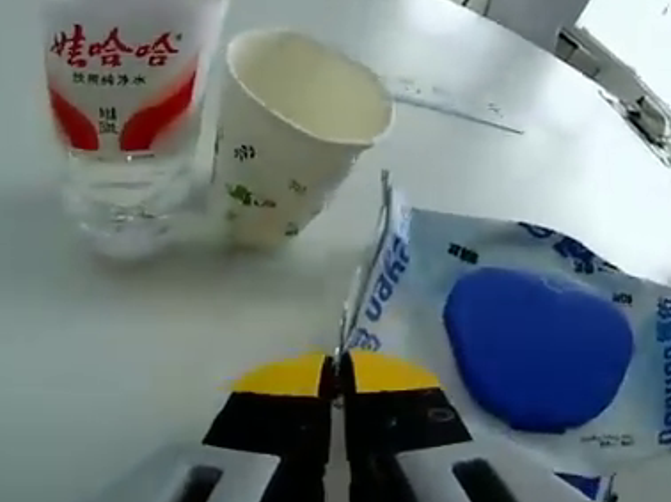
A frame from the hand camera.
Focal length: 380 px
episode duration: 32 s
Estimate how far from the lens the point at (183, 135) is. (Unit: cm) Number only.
10.4

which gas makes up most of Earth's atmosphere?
nitrogen

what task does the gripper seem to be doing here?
It seems to be gripping or reaching for the edge of the wipes packet on the table.

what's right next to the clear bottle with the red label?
a paper cup

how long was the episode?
The episode lasted 32 s.

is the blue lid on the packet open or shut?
shut

